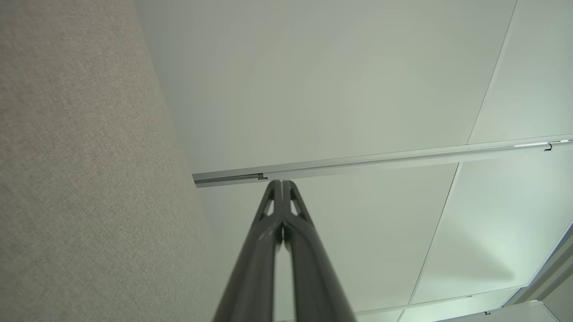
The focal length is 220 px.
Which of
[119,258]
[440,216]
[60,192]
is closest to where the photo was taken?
[60,192]

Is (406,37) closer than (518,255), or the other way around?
(406,37)

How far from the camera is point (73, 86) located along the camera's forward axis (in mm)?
179

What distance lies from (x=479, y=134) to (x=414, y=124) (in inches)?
10.51

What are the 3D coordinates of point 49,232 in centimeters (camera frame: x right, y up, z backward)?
(-16.4, -4.3, -14.3)

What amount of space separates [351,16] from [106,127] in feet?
1.976

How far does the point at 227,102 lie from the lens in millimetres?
642

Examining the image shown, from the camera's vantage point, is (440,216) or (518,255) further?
(518,255)

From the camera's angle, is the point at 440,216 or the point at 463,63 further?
the point at 440,216

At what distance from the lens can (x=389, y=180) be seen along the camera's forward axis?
869 mm

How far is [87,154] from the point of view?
0.186 metres

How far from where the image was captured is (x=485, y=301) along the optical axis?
1435mm

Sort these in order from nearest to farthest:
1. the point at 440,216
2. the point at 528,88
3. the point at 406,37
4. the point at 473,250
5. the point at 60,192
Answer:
the point at 60,192
the point at 406,37
the point at 528,88
the point at 440,216
the point at 473,250

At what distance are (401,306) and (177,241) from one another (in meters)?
1.567

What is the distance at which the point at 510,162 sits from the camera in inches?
34.09

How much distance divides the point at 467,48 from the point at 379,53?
26.4 cm

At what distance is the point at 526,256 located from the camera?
123.9 cm

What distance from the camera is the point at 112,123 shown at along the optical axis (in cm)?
22.2

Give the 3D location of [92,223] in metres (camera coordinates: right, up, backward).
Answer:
(-0.164, -0.045, -0.181)

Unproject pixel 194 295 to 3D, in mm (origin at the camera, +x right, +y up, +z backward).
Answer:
(-150, -205, -354)

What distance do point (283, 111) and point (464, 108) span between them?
60.7 cm

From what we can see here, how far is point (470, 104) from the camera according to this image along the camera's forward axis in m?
0.711

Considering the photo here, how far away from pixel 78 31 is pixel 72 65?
39 mm
